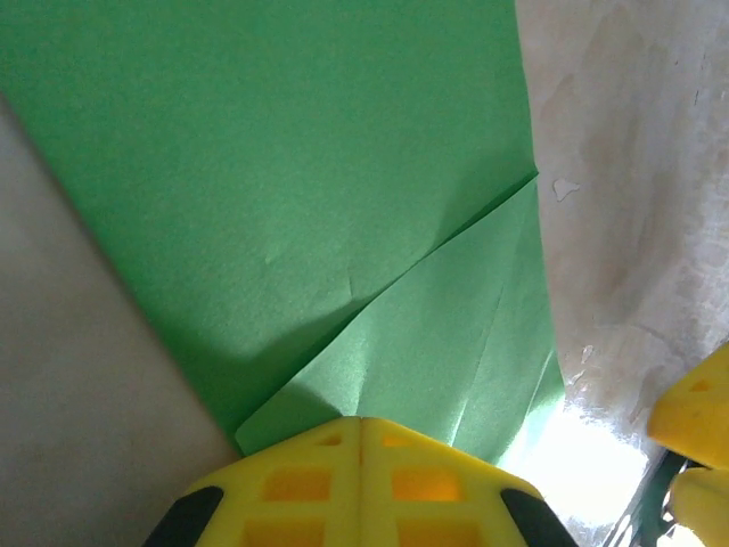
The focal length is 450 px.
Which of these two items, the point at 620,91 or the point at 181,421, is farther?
the point at 620,91

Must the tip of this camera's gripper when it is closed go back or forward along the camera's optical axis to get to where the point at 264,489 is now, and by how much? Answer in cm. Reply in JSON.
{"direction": "back", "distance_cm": 2.7}

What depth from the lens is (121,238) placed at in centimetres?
5.8

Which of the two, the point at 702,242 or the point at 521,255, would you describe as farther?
the point at 702,242

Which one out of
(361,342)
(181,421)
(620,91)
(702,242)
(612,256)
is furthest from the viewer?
(702,242)

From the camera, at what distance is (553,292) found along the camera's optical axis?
5.55 inches

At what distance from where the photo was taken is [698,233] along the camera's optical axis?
0.237 metres

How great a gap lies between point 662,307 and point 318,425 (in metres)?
0.210

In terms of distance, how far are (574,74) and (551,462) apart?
0.137 meters

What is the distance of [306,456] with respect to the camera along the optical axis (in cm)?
7.4

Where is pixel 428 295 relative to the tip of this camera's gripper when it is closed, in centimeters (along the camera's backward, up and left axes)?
(-0.7, 3.0, -1.5)

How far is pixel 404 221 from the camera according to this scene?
91mm

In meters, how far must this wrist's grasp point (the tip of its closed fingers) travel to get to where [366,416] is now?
0.005

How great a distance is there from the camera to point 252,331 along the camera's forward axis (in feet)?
0.242

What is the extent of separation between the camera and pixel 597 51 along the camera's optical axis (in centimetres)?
12.8

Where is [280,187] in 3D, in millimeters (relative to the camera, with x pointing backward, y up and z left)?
(-72, 14, 12)

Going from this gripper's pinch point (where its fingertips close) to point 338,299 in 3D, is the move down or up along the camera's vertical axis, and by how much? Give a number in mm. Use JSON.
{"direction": "up", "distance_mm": 30}

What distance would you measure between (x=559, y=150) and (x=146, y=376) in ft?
0.387

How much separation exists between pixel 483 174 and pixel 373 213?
0.116 ft

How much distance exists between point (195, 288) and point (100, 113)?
26 millimetres

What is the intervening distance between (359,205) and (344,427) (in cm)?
4.2

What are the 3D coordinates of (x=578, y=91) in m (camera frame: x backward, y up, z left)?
(-0.125, 0.052, -0.062)

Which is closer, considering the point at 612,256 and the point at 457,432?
the point at 457,432

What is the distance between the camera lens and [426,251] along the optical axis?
0.098 meters

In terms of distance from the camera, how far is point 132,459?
6.5cm

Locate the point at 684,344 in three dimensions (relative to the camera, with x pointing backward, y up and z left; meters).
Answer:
(-0.268, -0.041, -0.198)

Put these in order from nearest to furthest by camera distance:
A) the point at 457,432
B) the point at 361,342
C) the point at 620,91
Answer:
the point at 361,342 < the point at 457,432 < the point at 620,91
